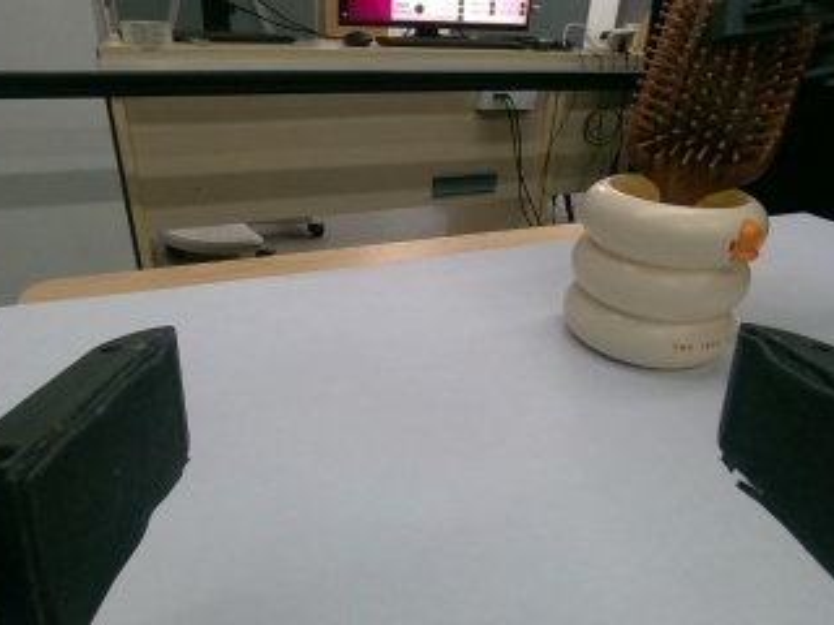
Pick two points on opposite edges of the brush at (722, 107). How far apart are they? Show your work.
True size: about 8.1 cm
Edge pixels: (638, 84), (784, 125)
Size in pixels = sqrt((784 - 638)^2 + (125 - 84)^2) = 152 px
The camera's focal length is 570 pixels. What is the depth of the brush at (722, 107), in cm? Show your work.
Distance from the camera = focal length * true size / size in pixels = 570 * 8.1 / 152 = 30.4 cm
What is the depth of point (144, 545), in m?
0.216
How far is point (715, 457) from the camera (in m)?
0.269
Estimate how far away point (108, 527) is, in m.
0.069
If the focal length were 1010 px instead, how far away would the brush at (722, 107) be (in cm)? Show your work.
Distance from the camera = focal length * true size / size in pixels = 1010 * 8.1 / 152 = 53.8 cm
